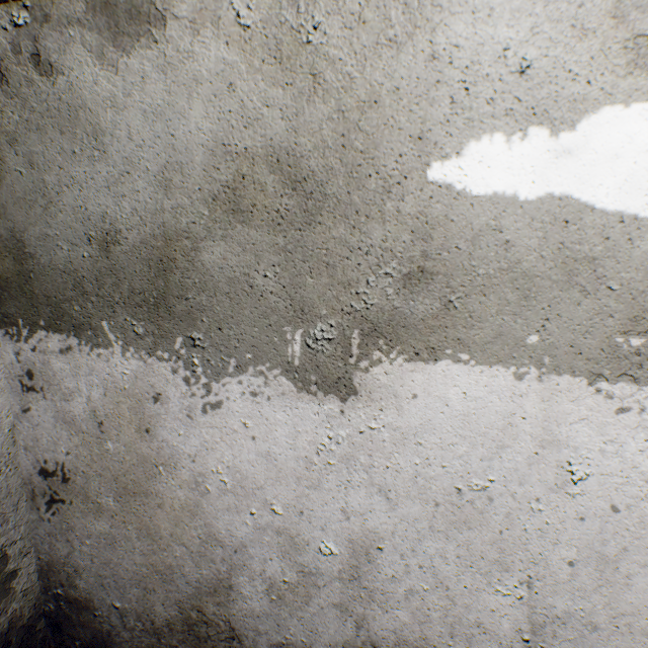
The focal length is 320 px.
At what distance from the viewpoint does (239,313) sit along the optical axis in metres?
0.96

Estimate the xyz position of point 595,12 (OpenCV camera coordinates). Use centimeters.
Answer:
(56, -64, 66)

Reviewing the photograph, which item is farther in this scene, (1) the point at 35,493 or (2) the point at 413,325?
(1) the point at 35,493

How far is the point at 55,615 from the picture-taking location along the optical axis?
1.32 m

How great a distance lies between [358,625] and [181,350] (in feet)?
3.50

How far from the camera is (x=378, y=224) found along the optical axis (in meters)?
0.84

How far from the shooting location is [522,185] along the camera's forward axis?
765mm

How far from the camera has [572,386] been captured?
2.73 feet

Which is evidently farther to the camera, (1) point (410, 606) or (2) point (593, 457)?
(1) point (410, 606)

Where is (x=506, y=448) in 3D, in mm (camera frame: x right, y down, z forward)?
(501, 340, 888)

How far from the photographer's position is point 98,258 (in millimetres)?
1011

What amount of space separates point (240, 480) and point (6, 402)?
914 mm

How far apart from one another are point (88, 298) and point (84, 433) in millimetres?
492

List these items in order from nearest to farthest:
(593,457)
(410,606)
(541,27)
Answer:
1. (541,27)
2. (593,457)
3. (410,606)

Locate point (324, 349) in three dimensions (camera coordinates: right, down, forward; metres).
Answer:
(0.00, 0.07, 0.94)

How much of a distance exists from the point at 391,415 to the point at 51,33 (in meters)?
1.39

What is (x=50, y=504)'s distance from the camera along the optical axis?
1.24 metres

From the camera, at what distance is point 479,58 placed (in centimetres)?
72

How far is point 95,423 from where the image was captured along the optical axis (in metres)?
1.13

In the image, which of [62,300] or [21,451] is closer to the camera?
[62,300]

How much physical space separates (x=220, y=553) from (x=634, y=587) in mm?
1236

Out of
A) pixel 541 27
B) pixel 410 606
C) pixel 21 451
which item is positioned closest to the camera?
pixel 541 27

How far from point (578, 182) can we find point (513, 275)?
24 centimetres
